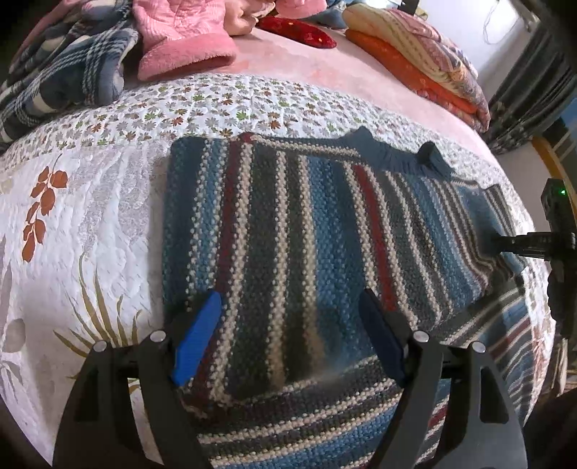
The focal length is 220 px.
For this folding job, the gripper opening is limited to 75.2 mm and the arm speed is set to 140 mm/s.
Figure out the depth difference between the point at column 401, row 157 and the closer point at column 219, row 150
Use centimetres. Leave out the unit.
9.1
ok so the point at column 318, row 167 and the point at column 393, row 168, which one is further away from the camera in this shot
point at column 393, row 168
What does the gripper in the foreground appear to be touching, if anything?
The striped knitted fabric
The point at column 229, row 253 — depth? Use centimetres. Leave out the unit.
12.5
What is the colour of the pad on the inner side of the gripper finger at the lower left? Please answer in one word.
Blue
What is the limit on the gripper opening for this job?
The gripper opening is limited to 75.2 mm.
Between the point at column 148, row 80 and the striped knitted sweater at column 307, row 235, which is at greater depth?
point at column 148, row 80
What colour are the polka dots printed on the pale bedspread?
The pale bedspread has a print of leaves and small flowers rather than polka dots.
